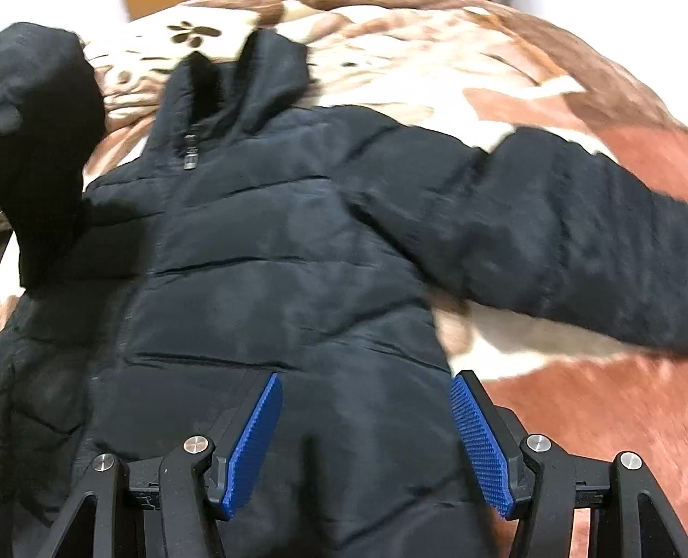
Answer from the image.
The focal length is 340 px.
What's the depth to the black puffer jacket at (268, 265)? A rough figure will do. Write numbers in words. Twenty-three centimetres
Which has the larger distance to the camera, the point at (408, 237) or the point at (149, 287)? The point at (149, 287)
When you look at this photo, can you tell me which of the two, the point at (302, 420) or the point at (338, 306), is positioned farther away from the camera that took it? The point at (338, 306)
